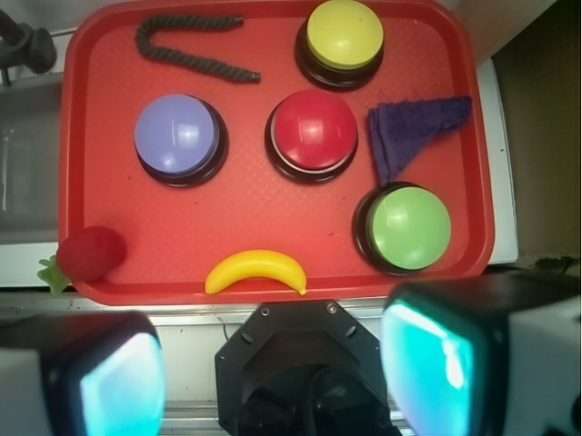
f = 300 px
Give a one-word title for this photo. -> Assortment
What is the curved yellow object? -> A toy banana
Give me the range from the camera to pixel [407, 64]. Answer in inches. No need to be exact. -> 12 inches
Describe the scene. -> A red tray holds four round push buttons with coloured caps, along with a piece of dark rope, a folded purple cloth, a yellow banana and a red item with a green top that looks like a toy strawberry or radish. Parts of the gripper show at the bottom, with two blurry fingers that have glowing blue-green surfaces. Part of a grey sink is visible on the left.
